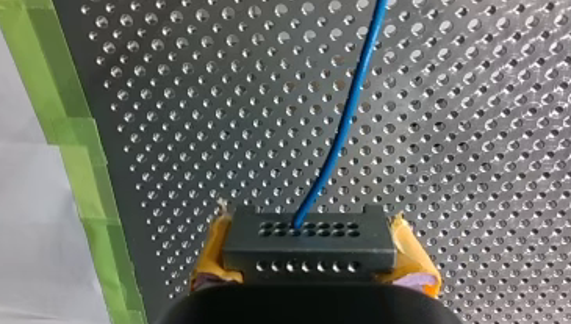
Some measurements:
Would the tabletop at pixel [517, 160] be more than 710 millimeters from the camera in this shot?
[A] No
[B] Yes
[A]

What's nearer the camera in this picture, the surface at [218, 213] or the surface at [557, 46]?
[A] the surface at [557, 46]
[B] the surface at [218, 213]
[A]

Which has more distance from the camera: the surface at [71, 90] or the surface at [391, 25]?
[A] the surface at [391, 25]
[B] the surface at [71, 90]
[B]

